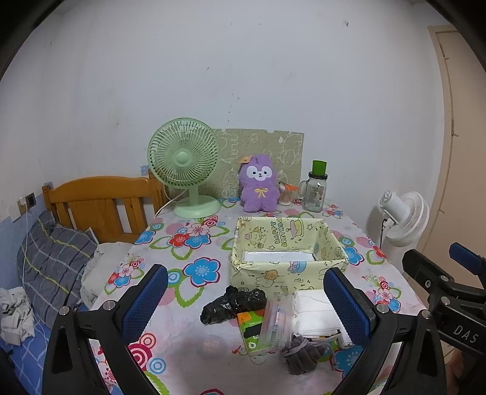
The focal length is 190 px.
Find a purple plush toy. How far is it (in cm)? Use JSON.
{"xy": [258, 182], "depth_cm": 65.1}
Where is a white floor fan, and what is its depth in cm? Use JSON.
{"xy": [404, 219], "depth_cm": 64.0}
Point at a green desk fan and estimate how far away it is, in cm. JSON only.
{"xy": [185, 164], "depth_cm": 49.7}
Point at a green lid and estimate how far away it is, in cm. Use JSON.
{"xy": [319, 168], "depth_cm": 61.5}
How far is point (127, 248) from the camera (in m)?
0.56
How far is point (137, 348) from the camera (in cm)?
20.0
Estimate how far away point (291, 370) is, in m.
0.19
